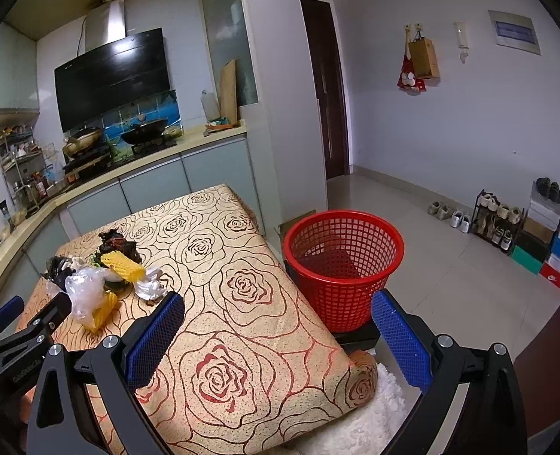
Would you say pixel (339, 398) lies more than 400mm from where the camera is?
(A) No
(B) Yes
(A)
How much farther away does pixel (379, 109) sit than pixel (455, 311)?
(A) 1695mm
(B) 1028mm
(B)
Depth-wise, which is further back, pixel (110, 240) or pixel (199, 185)?
(A) pixel (199, 185)
(B) pixel (110, 240)
(A)
Is pixel (134, 160) nearer the camera than pixel (462, 250) is?
(A) Yes
(B) No
(A)
Kindly provide the distance between pixel (379, 109) and pixel (134, 160).
(A) 2087mm
(B) 3138mm
(A)
